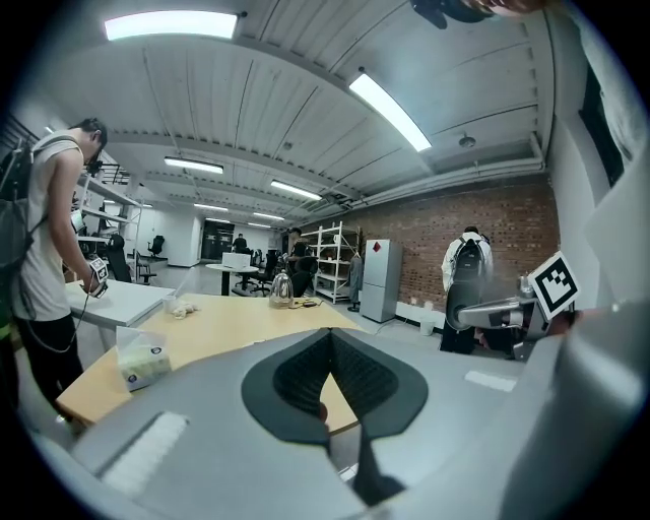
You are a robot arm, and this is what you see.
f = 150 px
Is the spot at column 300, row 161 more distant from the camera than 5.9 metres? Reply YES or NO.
NO
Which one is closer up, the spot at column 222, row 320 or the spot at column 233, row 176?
spot at column 222, row 320
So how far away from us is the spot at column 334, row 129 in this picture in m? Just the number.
1.79
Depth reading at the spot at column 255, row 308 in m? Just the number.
0.83
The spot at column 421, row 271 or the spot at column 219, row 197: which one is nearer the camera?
spot at column 421, row 271
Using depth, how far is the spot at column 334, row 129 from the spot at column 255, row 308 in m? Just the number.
2.36
